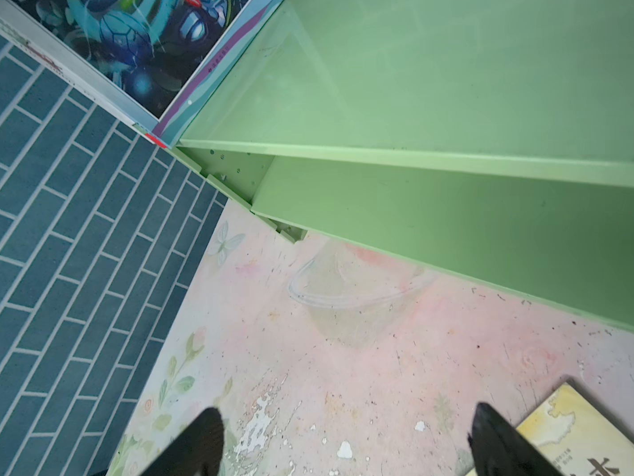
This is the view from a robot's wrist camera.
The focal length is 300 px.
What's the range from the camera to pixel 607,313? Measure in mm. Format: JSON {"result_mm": 181}
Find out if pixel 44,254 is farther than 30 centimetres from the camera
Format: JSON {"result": true}
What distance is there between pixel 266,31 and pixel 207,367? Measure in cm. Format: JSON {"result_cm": 51.1}
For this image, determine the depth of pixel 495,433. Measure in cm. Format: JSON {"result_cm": 7.3}
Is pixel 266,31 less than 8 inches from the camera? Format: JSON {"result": false}
